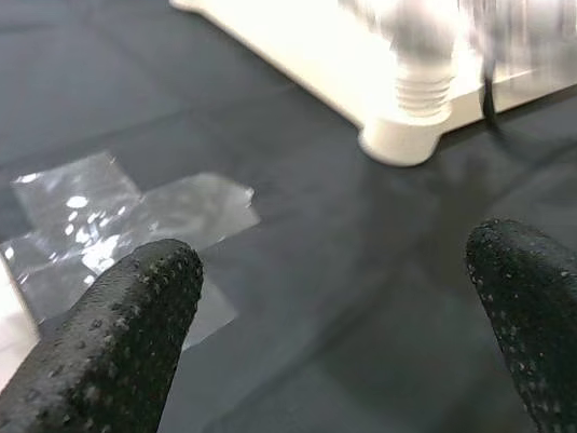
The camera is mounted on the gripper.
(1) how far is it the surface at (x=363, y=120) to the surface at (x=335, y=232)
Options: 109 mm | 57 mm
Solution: 109 mm
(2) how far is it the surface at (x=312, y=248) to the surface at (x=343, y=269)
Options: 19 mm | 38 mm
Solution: 19 mm
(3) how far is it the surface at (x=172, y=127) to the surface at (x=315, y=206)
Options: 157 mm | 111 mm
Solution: 111 mm
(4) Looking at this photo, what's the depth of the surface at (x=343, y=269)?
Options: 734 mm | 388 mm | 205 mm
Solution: 205 mm
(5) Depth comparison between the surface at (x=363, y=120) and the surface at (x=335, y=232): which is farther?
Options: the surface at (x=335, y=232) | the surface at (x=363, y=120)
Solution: the surface at (x=363, y=120)
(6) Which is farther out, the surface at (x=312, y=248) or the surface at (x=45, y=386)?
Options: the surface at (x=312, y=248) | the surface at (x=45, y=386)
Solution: the surface at (x=312, y=248)
